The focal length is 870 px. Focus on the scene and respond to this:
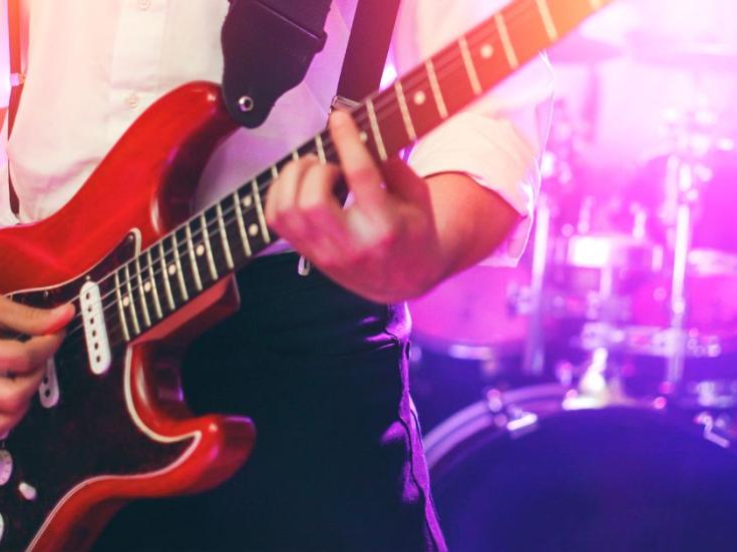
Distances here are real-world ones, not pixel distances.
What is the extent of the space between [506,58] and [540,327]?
2.89 meters

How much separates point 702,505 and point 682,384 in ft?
3.98

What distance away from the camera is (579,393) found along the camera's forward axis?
2339 millimetres

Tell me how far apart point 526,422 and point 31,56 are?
147 centimetres

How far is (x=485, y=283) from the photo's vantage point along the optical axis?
4177mm

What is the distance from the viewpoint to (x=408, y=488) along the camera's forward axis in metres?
1.02

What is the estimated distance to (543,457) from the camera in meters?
2.16

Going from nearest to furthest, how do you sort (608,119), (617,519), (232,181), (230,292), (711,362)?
(230,292)
(232,181)
(617,519)
(711,362)
(608,119)

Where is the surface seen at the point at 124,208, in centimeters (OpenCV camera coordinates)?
(-27, -8, 98)

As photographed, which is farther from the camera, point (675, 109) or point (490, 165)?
point (675, 109)

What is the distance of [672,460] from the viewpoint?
2.07 meters

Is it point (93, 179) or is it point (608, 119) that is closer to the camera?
point (93, 179)

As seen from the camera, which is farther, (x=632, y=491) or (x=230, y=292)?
(x=632, y=491)

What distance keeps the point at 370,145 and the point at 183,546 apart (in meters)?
0.52

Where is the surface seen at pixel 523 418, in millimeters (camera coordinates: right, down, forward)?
(388, 355, 2180)

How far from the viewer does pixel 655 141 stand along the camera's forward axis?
454cm

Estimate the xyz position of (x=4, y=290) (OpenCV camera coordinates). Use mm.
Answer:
(-456, 18, 1093)

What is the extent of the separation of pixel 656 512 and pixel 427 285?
1.54 metres

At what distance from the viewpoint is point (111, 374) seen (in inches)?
37.7

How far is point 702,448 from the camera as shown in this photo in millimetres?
2040

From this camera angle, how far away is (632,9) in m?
4.76

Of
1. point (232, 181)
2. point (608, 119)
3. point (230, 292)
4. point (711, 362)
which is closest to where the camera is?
point (230, 292)

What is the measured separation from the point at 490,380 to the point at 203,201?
3.03 metres
